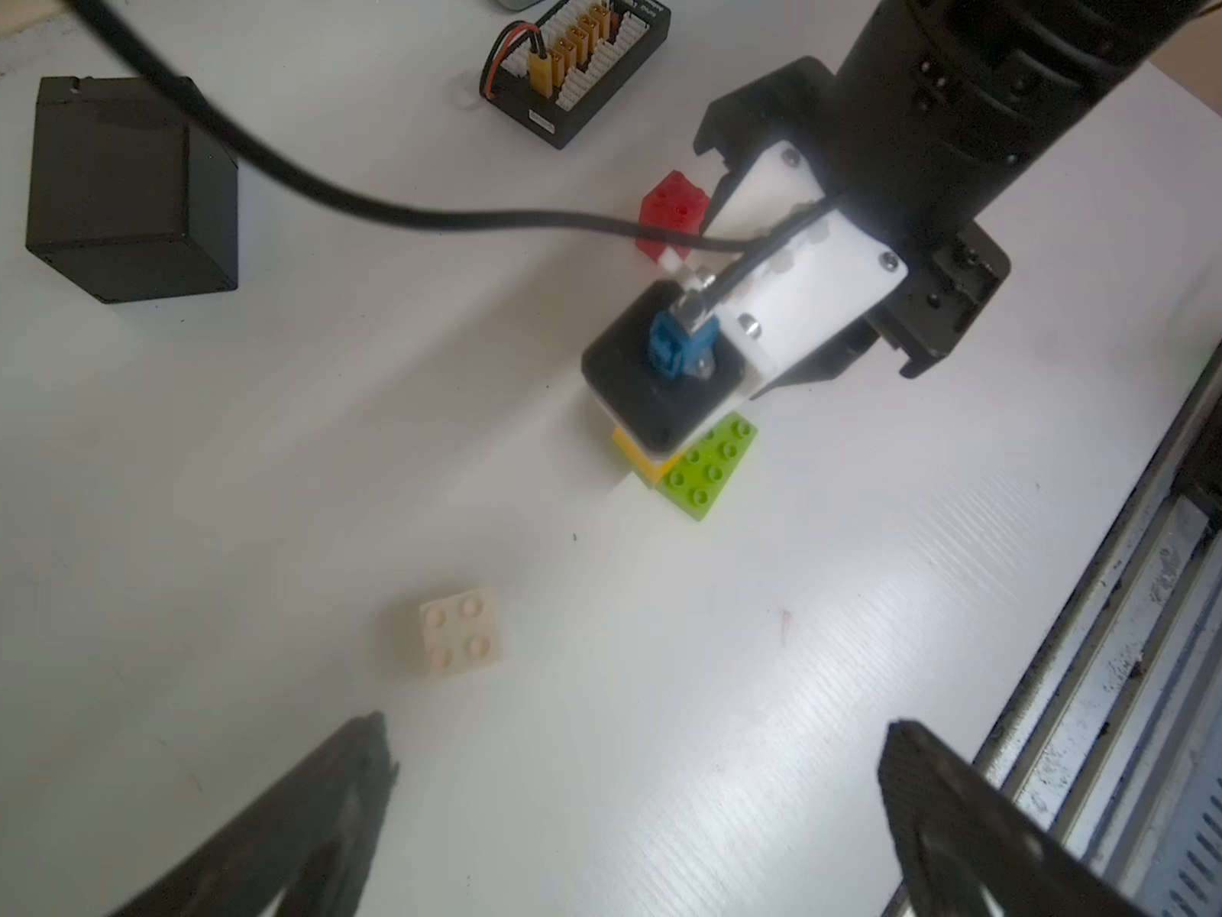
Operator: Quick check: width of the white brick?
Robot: 3.2 centimetres.
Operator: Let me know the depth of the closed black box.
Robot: 25.3 centimetres.
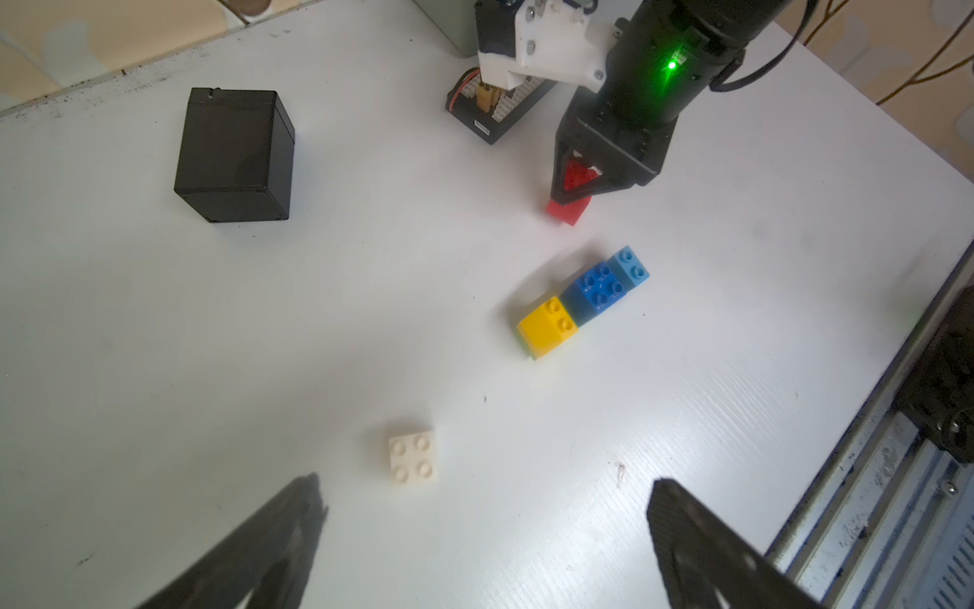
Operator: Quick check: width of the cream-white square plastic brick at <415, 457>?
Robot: 3.1 centimetres.
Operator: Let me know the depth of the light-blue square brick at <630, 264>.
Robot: 28.5 centimetres.
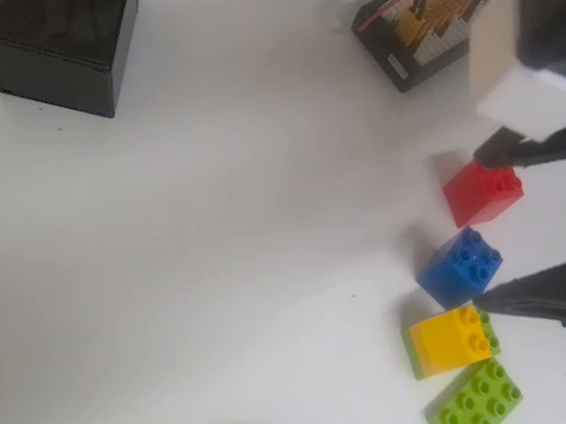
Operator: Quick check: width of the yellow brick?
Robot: 4.2 centimetres.
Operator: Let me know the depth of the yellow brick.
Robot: 30.7 centimetres.
